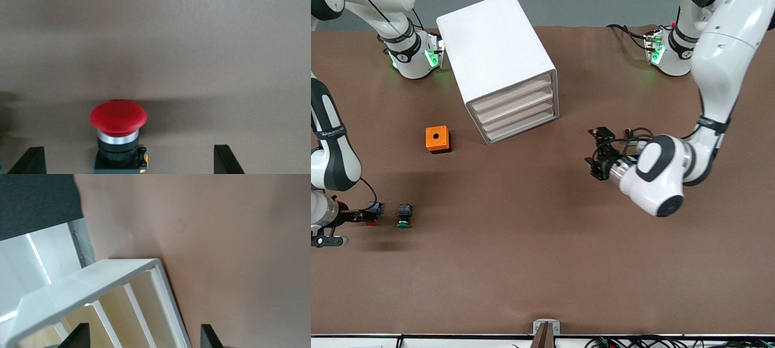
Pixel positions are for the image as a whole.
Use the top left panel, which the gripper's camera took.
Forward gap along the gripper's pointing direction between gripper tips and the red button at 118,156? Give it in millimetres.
Roughly 26 millimetres
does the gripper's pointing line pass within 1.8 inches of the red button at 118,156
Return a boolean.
True
